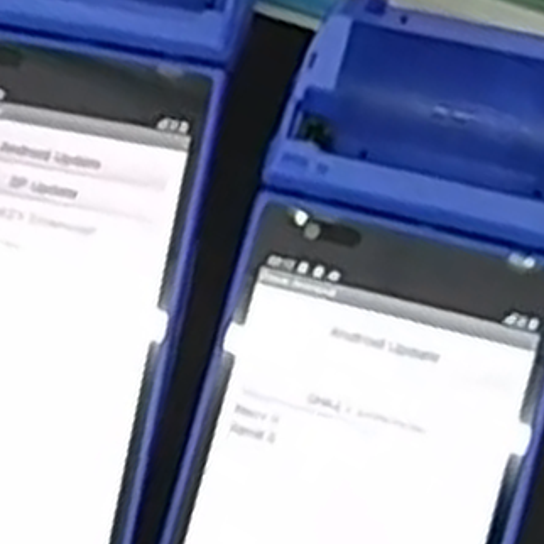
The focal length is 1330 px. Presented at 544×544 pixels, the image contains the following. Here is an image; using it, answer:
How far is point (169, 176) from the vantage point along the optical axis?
339mm

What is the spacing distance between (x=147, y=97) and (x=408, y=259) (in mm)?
78

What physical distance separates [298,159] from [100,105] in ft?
0.18

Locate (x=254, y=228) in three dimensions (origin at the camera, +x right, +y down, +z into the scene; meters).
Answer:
(-0.004, -0.011, 0.331)

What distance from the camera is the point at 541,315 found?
319 mm

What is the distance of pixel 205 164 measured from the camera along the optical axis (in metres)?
0.34

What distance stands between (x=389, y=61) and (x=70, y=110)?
0.09m

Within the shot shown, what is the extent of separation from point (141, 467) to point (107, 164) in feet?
0.25

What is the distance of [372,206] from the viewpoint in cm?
32.8

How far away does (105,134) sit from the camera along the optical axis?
341mm

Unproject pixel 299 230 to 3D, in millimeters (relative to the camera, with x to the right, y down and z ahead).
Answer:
(7, -10, 330)

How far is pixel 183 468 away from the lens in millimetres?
324

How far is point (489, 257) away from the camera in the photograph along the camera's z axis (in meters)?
0.32

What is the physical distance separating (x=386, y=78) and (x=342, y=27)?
0.143ft

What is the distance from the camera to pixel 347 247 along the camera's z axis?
328mm

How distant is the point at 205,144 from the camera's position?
1.115 ft

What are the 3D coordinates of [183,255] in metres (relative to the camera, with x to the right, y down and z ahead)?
(-0.022, -0.004, 0.334)
